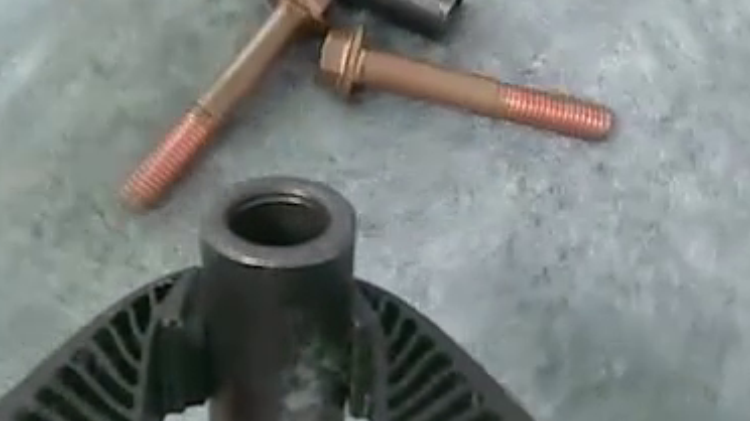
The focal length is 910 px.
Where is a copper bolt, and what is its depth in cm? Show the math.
Location: (347, 63)
Endpoints: (322, 56), (606, 107)
Size in the image = √((606 − 322)² + (107 − 56)²) = 289 px
Physical size ≈ 7.3 cm
Depth = focal length × physical size / size in the image = 910 × 7.3 / 289 = 23.0 cm
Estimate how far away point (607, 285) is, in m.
0.22
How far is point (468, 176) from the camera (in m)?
0.23
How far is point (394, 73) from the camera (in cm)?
23.0
